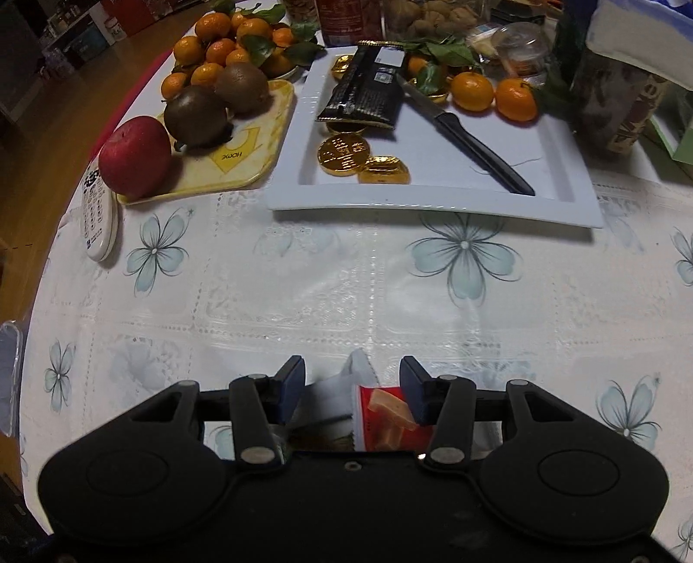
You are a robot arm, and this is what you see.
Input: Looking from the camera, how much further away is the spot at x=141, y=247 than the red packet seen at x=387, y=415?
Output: approximately 0.091 meters
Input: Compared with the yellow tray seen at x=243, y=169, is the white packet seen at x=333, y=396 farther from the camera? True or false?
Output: false
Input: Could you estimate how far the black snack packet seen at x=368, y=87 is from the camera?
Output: approximately 0.240 meters
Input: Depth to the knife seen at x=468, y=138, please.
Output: approximately 0.221 meters
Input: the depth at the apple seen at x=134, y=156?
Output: approximately 0.212 meters
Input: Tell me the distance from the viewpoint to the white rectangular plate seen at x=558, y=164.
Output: approximately 0.208 meters
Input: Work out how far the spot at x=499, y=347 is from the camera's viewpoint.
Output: approximately 0.182 meters
